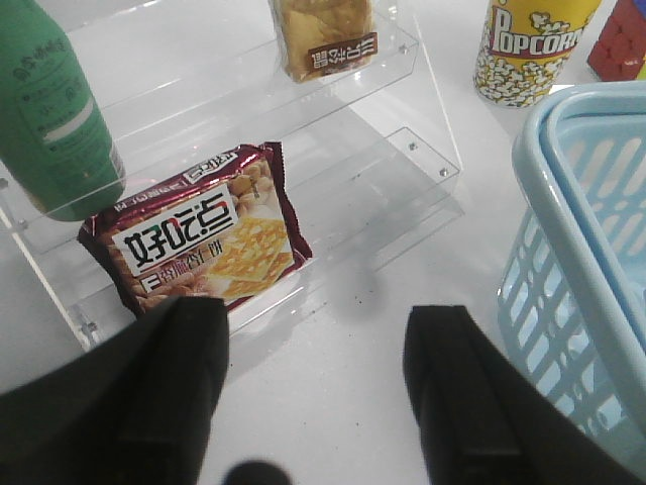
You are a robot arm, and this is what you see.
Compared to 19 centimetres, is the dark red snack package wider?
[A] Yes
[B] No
B
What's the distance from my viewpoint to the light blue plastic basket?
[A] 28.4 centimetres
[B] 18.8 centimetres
A
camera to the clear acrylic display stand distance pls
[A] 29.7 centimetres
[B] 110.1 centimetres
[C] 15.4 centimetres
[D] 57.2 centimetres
D
